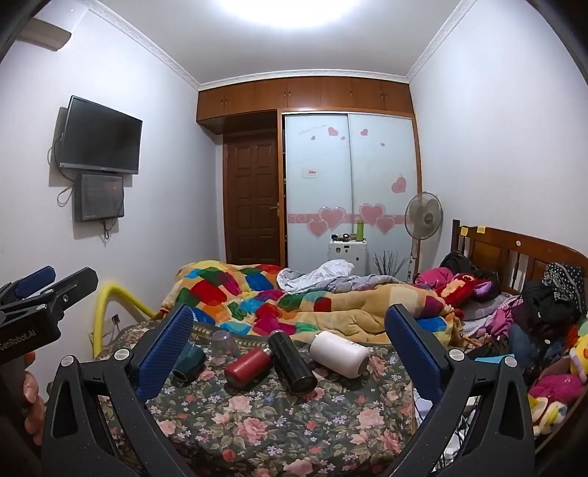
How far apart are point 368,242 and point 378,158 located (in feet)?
2.99

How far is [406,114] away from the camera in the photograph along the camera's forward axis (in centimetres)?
198.6

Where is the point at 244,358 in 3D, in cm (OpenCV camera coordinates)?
(-9.6, 26.5, 46.4)

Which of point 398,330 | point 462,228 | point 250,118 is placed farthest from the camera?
point 250,118

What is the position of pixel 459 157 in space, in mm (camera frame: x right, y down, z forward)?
(1345, -661, 1292)

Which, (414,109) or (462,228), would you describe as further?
(414,109)

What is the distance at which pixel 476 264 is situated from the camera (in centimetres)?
110.8

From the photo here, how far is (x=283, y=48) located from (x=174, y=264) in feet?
7.79

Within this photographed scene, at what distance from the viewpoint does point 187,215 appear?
2304mm

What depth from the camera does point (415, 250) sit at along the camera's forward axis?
6.220ft

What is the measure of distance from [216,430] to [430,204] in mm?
2058

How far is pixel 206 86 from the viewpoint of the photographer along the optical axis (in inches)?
85.31

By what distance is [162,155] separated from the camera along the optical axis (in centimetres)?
176.1

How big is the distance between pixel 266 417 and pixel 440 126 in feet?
7.50

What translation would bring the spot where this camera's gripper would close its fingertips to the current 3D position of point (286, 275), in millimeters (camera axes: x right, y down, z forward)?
(-2, 157, 1184)

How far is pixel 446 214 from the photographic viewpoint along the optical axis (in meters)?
1.63

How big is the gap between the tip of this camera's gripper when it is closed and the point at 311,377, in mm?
367

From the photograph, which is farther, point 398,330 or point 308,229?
point 308,229

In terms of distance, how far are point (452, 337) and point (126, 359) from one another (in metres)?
1.06

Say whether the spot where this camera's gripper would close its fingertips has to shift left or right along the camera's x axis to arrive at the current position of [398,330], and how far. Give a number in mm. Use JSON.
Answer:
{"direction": "right", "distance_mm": 54}

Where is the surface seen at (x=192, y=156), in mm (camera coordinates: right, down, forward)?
(-1082, -991, 2310)

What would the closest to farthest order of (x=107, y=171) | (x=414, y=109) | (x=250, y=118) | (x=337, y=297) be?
(x=337, y=297) → (x=107, y=171) → (x=414, y=109) → (x=250, y=118)

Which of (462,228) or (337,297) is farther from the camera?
(462,228)

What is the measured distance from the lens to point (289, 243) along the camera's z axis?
242.7 centimetres

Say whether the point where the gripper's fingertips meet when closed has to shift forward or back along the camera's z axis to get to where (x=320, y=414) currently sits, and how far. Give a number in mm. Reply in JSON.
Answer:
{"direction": "forward", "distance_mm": 221}

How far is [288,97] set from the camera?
84.16 inches

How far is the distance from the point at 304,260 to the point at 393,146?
159.2 cm
